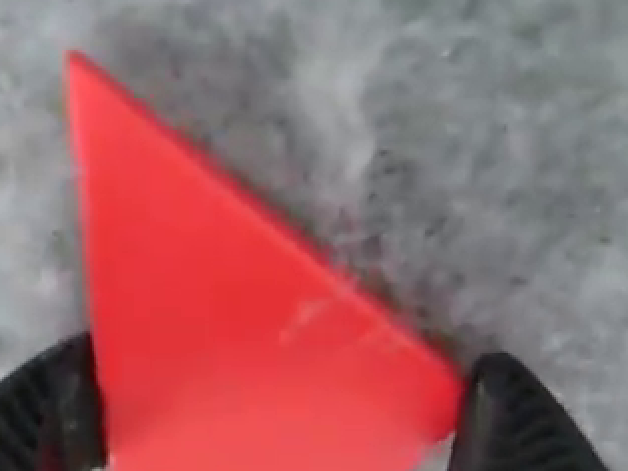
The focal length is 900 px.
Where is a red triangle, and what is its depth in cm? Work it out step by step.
Pixel: (268, 400)
Endpoints: (97, 380), (420, 345)
Span in pixels = √((420 − 97)² + (380 − 345)²) = 325 px
Actual span ≈ 4.1 cm
Distance = focal length × actual span / span in pixels = 900 × 4.1 / 325 = 11.4 cm
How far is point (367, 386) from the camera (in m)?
0.114
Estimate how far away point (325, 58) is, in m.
0.104
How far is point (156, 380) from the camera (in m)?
0.114
